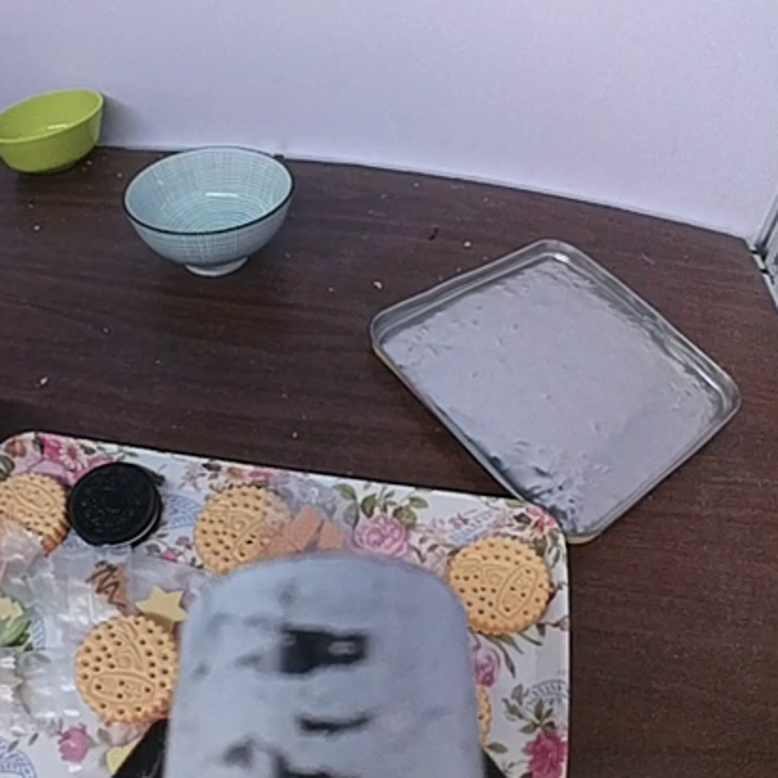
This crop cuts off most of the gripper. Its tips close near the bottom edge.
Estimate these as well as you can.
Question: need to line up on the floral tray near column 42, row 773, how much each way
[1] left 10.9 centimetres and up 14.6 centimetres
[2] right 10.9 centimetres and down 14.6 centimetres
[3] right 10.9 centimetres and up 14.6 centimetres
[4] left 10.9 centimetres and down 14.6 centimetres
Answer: [4] left 10.9 centimetres and down 14.6 centimetres

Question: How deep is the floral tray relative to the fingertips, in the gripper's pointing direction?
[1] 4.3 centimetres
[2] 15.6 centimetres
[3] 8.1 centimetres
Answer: [3] 8.1 centimetres

